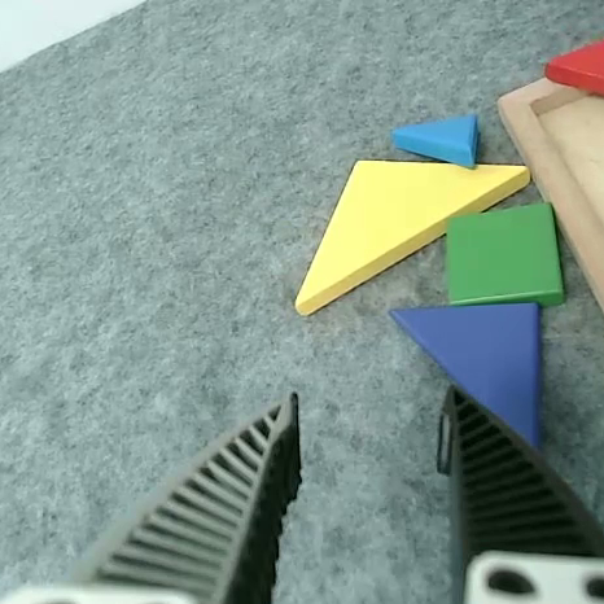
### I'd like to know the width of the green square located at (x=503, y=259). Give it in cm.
Around 3.3 centimeters across.

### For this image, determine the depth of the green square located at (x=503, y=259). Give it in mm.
178 millimeters or so.

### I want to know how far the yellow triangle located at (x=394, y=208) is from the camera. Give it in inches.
8.0 inches or so.

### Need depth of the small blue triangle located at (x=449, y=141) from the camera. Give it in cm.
Estimated at 20.3 centimeters.

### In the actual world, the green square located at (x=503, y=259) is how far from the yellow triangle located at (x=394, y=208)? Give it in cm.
4.6 centimeters or so.

